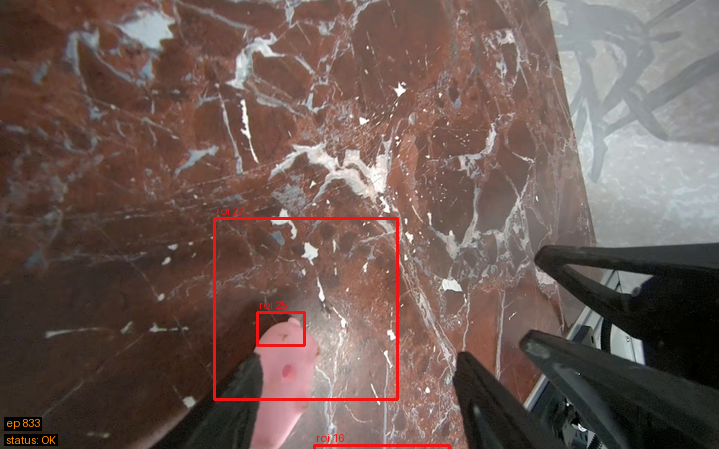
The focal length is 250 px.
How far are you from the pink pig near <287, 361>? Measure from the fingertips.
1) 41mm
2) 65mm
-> 1
